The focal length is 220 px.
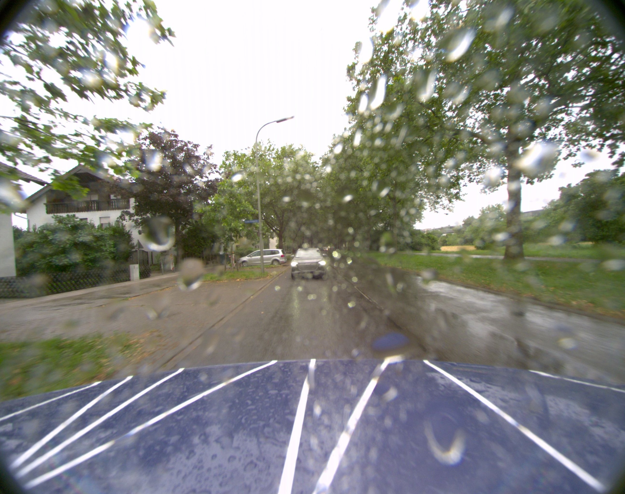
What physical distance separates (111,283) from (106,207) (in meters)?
16.7

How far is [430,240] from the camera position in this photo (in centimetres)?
4846

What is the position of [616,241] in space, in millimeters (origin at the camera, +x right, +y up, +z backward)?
(26308, 713, -19087)

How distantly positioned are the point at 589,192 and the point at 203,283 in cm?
3438

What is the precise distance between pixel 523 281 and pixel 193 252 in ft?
74.6

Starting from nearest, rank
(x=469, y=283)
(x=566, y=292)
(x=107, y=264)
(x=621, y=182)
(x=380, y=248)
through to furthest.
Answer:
(x=566, y=292), (x=469, y=283), (x=107, y=264), (x=621, y=182), (x=380, y=248)

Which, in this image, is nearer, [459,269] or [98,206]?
[459,269]

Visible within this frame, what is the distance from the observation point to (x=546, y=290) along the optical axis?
6.25 m

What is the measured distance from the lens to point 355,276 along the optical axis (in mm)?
12624

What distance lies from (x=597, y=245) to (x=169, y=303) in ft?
109

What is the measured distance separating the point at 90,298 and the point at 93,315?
3345 mm

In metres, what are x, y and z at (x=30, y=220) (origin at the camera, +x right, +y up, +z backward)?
(-28.04, 2.90, -21.70)

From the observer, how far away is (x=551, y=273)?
8.41m

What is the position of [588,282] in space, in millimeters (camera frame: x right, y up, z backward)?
(8145, -988, -6494)

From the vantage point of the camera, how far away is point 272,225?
3753 cm

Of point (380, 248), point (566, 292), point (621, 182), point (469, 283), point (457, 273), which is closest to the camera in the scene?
point (566, 292)

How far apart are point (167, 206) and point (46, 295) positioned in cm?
1188

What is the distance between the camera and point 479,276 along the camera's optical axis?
8968 mm

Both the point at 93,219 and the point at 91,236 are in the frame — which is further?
the point at 93,219

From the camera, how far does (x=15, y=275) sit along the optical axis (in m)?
11.9

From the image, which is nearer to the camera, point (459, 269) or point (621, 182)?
point (459, 269)

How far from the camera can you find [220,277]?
40.5 feet

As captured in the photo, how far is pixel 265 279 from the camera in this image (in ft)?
40.1
